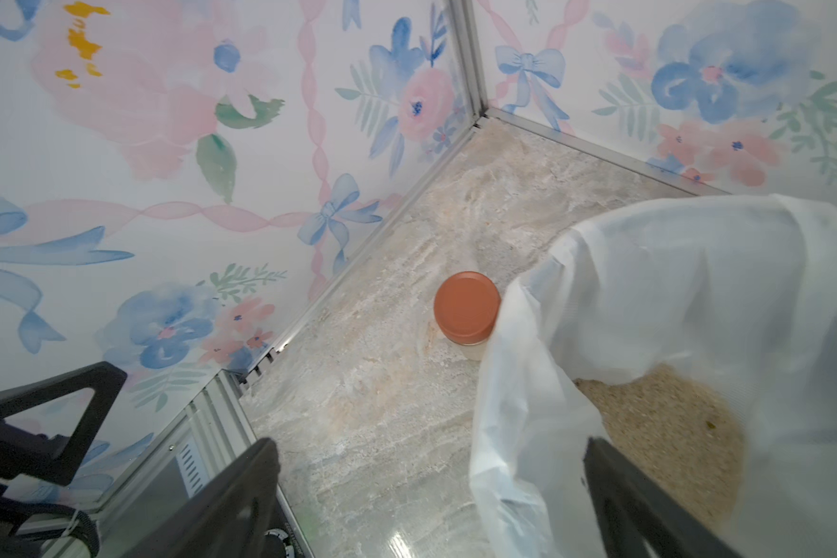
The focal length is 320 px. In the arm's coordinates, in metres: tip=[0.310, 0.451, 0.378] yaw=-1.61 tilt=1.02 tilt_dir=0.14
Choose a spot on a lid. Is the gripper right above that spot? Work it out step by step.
Lid: at (467, 301)
Where the gripper would land: (485, 463)
Error right in the picture ≈ -0.035 m
Error up in the picture ≈ 0.163 m
Picture right, in the arm's axes = (cos(yaw), sin(yaw)) = (cos(-1.61), sin(-1.61)) = (-0.039, -0.999)
Picture up, in the arm's axes = (-sin(yaw), cos(yaw)) = (0.999, -0.039)
Move = error right * picture right + error up * picture up = -0.035 * (-0.039, -0.999) + 0.163 * (0.999, -0.039) = (0.164, 0.029) m
Goal = tip + move = (0.310, 0.451) + (0.164, 0.029) = (0.474, 0.480) m
Length of the move = sqrt(0.164^2 + 0.029^2) = 0.167 m
Lined up (within 0.02 m)? 0.167 >= 0.02, so no
